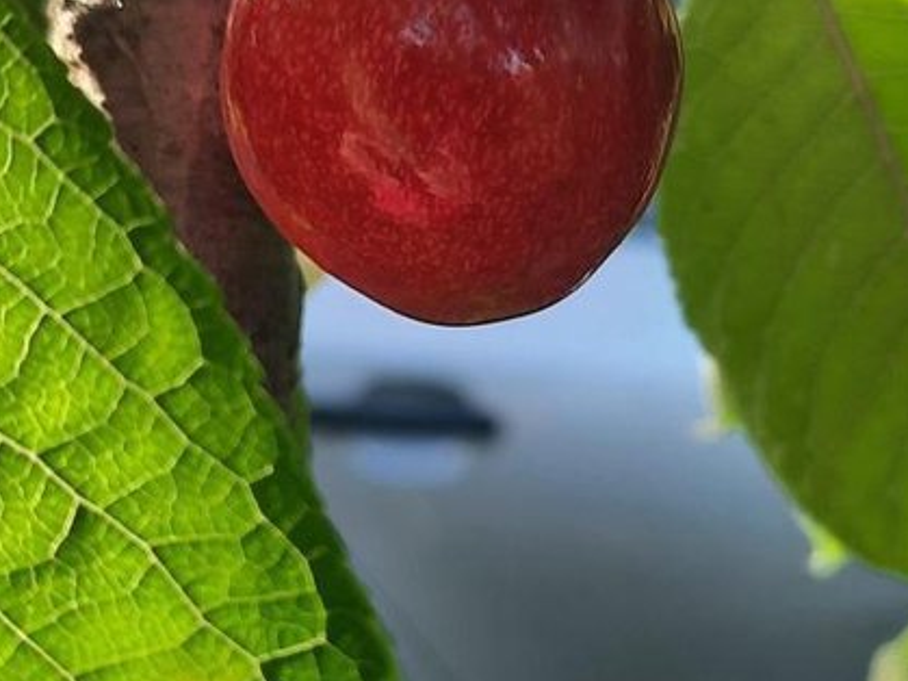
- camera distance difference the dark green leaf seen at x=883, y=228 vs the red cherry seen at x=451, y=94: 6.3 cm
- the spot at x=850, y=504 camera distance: 21.9 cm
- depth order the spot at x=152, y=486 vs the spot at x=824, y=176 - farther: the spot at x=824, y=176
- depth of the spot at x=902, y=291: 21.5 cm
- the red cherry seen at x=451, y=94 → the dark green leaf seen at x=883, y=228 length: 6.9 cm
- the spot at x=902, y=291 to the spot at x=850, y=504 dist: 1.6 cm
